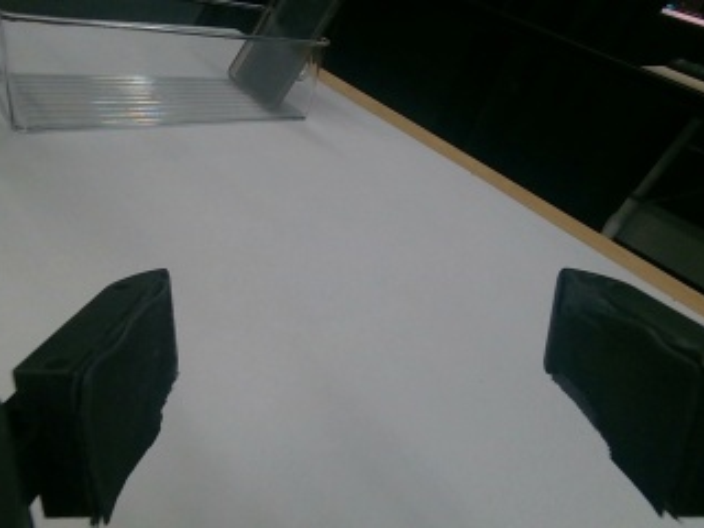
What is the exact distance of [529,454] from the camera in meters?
0.223

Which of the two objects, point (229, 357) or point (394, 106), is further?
point (394, 106)

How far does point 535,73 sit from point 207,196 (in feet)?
4.778

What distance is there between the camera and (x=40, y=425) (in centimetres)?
5.8

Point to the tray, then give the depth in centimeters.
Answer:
(139, 82), 32.9 centimeters

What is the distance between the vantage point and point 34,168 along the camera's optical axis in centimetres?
27.1

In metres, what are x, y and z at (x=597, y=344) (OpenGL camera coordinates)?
(0.043, -0.014, -0.086)

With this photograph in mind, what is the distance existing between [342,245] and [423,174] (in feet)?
0.533

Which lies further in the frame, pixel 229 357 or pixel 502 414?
pixel 502 414

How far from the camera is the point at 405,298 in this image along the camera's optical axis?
0.287m

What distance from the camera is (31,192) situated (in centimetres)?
25.3

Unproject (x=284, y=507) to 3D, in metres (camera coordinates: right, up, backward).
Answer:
(-0.024, -0.086, -0.168)

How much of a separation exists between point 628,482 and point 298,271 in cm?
19.1

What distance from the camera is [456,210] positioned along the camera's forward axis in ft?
1.318

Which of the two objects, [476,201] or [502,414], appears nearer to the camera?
[502,414]

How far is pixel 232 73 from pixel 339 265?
0.197 m

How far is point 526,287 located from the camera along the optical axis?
0.340 m

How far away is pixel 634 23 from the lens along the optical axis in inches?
68.05
